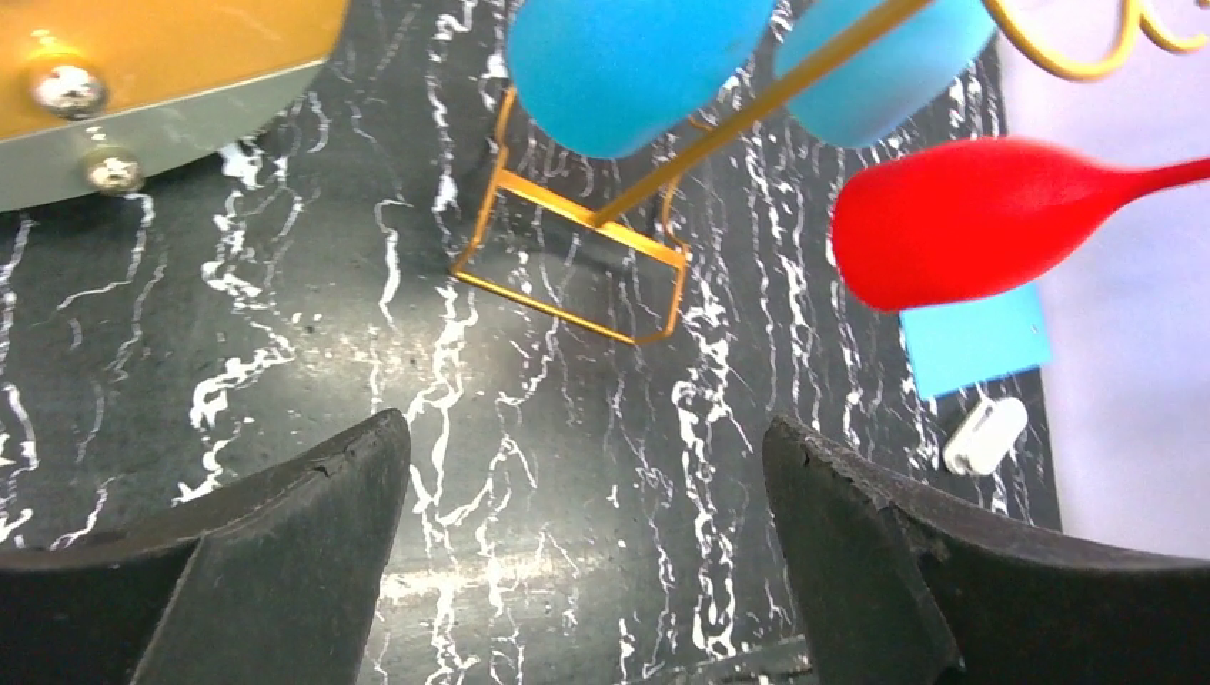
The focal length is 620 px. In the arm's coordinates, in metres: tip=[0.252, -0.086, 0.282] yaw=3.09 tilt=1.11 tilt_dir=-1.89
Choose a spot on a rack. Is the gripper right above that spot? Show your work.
Rack: at (669, 170)
Going straight down, the gripper lands at: (384, 440)
Gap right in the image: about 0.115 m
Gap up in the image: about 0.143 m
Image right, in the arm's axes = (cos(yaw), sin(yaw)) = (cos(3.09), sin(3.09)) = (-0.999, 0.052)
Image up, in the arm's axes = (-sin(yaw), cos(yaw)) = (-0.052, -0.999)
Move = gap right * image right + gap up * image up = 0.115 * (-0.999, 0.052) + 0.143 * (-0.052, -0.999) = (-0.122, -0.137) m
Target = tip + move = (0.252, -0.086) + (-0.122, -0.137) = (0.130, -0.223) m
Distance to move = sqrt((-0.122)^2 + (-0.137)^2) = 0.183 m
Lined up (within 0.02 m)? 0.183 >= 0.02, so no
